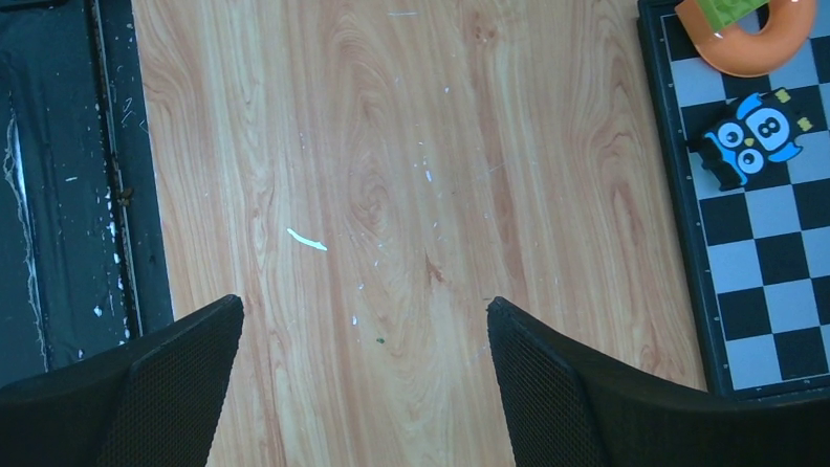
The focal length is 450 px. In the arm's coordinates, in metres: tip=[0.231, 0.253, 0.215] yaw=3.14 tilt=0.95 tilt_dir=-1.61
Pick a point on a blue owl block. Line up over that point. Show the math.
Blue owl block: pixel (747, 141)
Going straight down, the gripper lands at: (362, 294)
Gap right in the picture ~ 0.272 m
Gap up in the picture ~ 0.108 m
Picture right, in the arm's axes = (cos(yaw), sin(yaw)) = (cos(3.14), sin(3.14)) = (-1.000, 0.002)
Picture up, in the arm's axes = (-sin(yaw), cos(yaw)) = (-0.002, -1.000)
Move = gap right * picture right + gap up * picture up = 0.272 * (-1.000, 0.002) + 0.108 * (-0.002, -1.000) = (-0.272, -0.107) m
Goal = tip + move = (0.231, 0.253) + (-0.272, -0.107) = (-0.041, 0.146) m
Distance to move = sqrt((-0.272)**2 + (-0.107)**2) = 0.292 m
Lined up to begin with (within 0.02 m)? 0.292 >= 0.02, so no
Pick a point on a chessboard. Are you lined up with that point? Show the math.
Chessboard: pixel (754, 227)
Going straight down, the gripper lands at: (362, 294)
Gap right in the picture ~ 0.291 m
Gap up in the picture ~ 0.049 m
Picture right, in the arm's axes = (cos(yaw), sin(yaw)) = (cos(3.14), sin(3.14)) = (-1.000, 0.002)
Picture up, in the arm's axes = (-sin(yaw), cos(yaw)) = (-0.002, -1.000)
Move = gap right * picture right + gap up * picture up = 0.291 * (-1.000, 0.002) + 0.049 * (-0.002, -1.000) = (-0.291, -0.048) m
Goal = tip + move = (0.231, 0.253) + (-0.291, -0.048) = (-0.060, 0.205) m
Distance to move = sqrt((-0.291)**2 + (-0.048)**2) = 0.295 m
Lined up (within 0.02 m)? 0.295 >= 0.02, so no
